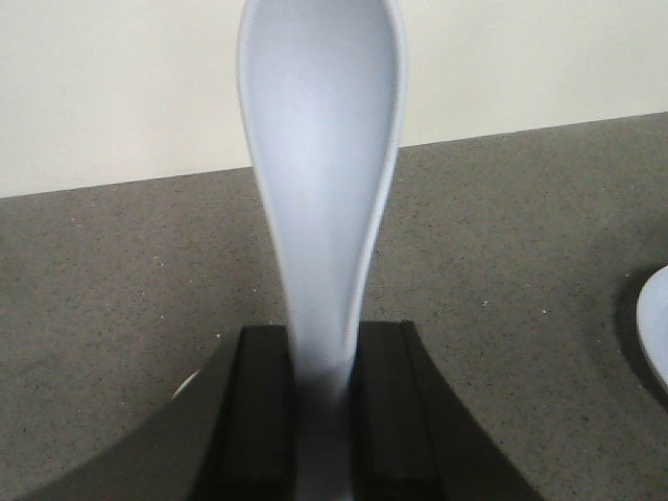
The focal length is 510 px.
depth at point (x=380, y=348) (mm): 100
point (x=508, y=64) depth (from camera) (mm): 662
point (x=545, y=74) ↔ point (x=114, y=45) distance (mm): 533
